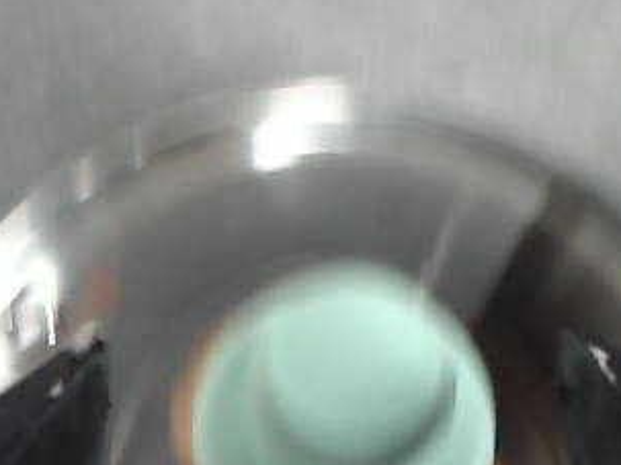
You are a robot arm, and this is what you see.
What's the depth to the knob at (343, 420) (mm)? About 136 millimetres.
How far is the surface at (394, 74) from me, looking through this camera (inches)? About 15.2 inches.
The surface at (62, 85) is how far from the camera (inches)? About 15.1 inches.
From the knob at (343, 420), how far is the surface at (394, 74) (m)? About 0.268 metres.
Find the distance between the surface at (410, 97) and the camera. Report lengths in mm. About 382 millimetres.
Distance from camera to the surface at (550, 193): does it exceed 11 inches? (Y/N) N.
